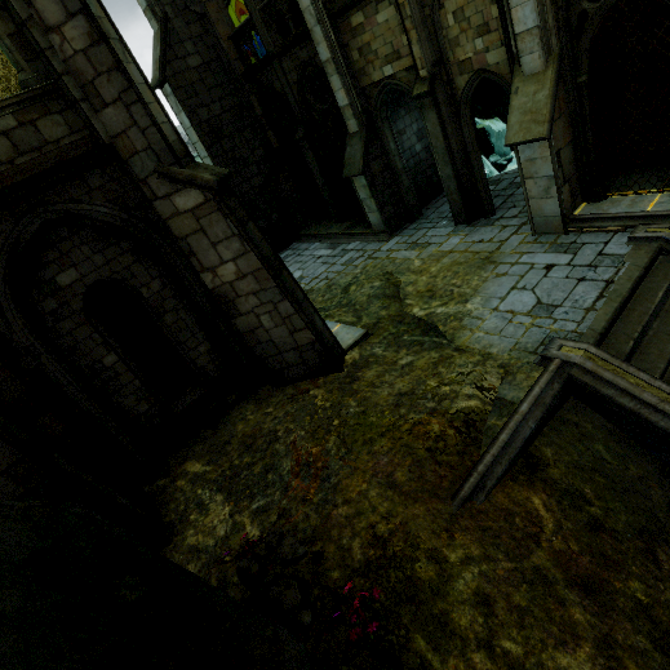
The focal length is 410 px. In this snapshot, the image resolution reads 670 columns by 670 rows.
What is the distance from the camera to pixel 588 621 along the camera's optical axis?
4549 millimetres

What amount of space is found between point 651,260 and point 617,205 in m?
2.10

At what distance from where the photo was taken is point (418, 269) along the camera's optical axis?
11.3m

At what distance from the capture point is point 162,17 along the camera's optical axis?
13937 mm

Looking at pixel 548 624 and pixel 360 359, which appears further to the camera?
pixel 360 359

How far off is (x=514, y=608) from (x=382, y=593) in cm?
142

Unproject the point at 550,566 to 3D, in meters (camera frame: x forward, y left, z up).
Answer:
(4.89, -2.53, -2.69)

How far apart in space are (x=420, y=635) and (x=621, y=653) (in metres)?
2.17

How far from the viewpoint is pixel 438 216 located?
546 inches

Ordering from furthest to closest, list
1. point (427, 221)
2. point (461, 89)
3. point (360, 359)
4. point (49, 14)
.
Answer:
point (427, 221) → point (461, 89) → point (360, 359) → point (49, 14)

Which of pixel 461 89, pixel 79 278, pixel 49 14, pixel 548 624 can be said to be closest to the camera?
pixel 548 624

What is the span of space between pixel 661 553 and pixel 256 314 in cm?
700

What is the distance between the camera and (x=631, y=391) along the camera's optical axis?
5880 millimetres

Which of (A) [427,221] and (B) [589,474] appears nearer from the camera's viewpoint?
(B) [589,474]

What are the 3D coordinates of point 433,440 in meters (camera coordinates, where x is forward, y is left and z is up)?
(6.14, -1.46, -1.55)

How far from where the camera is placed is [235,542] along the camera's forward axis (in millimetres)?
5992

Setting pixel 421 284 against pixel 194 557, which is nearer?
pixel 194 557

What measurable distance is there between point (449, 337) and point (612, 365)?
2881 millimetres

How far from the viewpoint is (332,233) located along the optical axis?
16.3 metres

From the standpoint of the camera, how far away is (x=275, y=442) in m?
7.37

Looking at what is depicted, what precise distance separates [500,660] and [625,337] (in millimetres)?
5115

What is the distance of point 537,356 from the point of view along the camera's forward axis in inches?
272

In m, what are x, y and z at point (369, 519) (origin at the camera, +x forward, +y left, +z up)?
(5.37, -0.45, -2.34)
